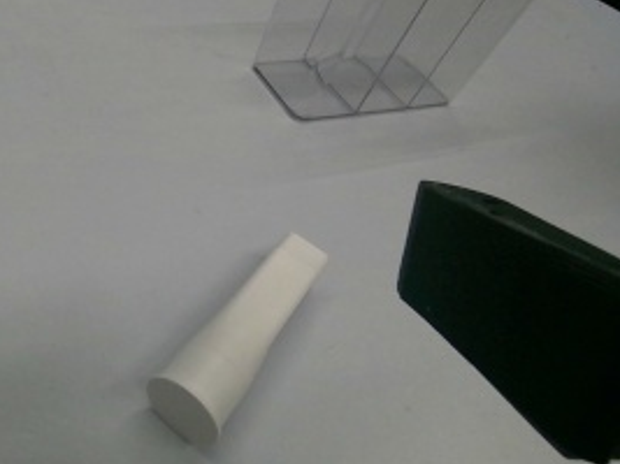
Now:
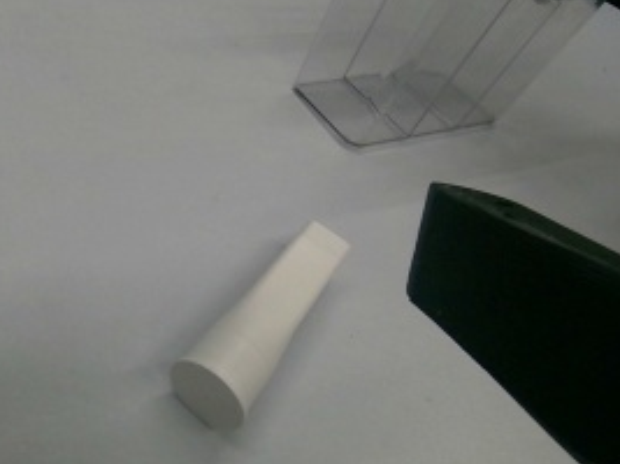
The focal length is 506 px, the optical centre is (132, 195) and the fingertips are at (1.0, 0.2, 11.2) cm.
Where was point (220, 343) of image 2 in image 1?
[196, 359]
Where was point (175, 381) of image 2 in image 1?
[152, 397]
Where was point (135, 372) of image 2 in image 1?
[115, 387]
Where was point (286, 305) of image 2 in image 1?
[262, 318]
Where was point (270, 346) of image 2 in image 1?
[246, 361]
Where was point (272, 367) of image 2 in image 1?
[248, 381]
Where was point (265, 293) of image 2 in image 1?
[241, 308]
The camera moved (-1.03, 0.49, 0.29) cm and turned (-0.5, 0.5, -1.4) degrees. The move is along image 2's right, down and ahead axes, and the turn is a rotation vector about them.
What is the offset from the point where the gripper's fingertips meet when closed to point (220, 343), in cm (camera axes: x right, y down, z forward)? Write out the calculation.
Match in image 1: (196, 359)
Lens distortion: small
With the camera's turn undone = (196, 359) rotated by (0.5, -0.5, 1.4) degrees = (187, 355)
Shift in x = 187 - 220 = -33 px
Pixels from centre = 187 - 132 = 55 px
Depth = (focal length * move right - pixels from centre * move ahead) / shift = (506 * (-1.03) - 55 * 0.29) / (-33) = (-521.18 - 15.95) / (-33) = -537.13 / (-33) = 16.3 cm
Right of the camera = (x - centre x) * depth / focal length = (220 - 132) * 16.3 / 506 = 2.8 cm
Down from the camera = (y - centre y) * depth / focal length = (343 - 195) * 16.3 / 506 = 4.8 cm
From the fingertips = (right, down, depth) - fingertips = (2.8, 4.8, 16.3) - (1.0, 0.2, 11.2) = (1.8, 4.6, 5.1) cm
Between the fingers? no
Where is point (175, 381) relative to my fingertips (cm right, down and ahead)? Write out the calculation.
Match in image 1: (152, 397)
Lens distortion: small
With the camera's turn undone = (152, 397) rotated by (0.5, -0.5, 1.4) degrees = (143, 392)
Shift in x = 143 - 175 = -32 px
Pixels from centre = 143 - 132 = 11 px
Depth = (focal length * move right - pixels from centre * move ahead) / shift = (506 * (-1.03) - 11 * 0.29) / (-32) = (-521.18 - 3.19) / (-32) = -524.37 / (-32) = 16.4 cm
Right of the camera = (x - centre x) * depth / focal length = (175 - 132) * 16.4 / 506 = 1.4 cm
Down from the camera = (y - centre y) * depth / focal length = (381 - 195) * 16.4 / 506 = 6.0 cm
From the fingertips = (right, down, depth) - fingertips = (1.4, 6.0, 16.4) - (1.0, 0.2, 11.2) = (0.4, 5.8, 5.2) cm
Between the fingers? no
